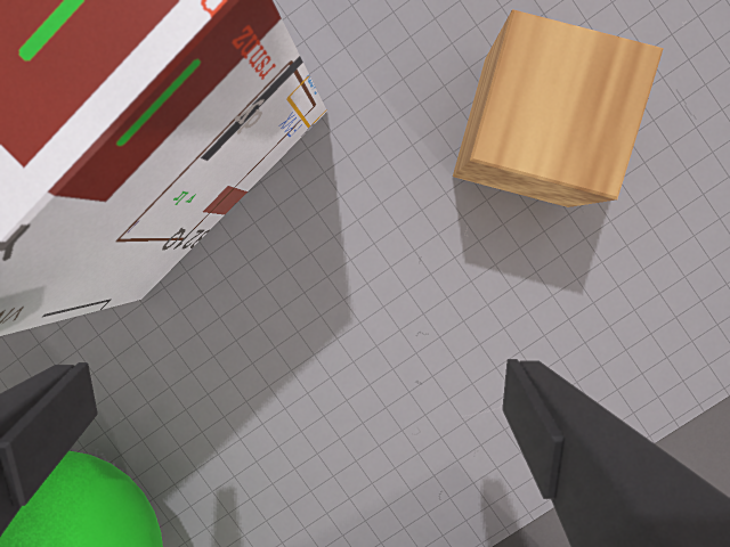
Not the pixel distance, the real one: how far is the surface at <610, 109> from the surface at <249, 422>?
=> 13.1 cm.
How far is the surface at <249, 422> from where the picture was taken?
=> 16.5 cm.
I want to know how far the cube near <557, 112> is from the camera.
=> 12.1 cm.
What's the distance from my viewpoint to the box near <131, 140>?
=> 8.3 cm.
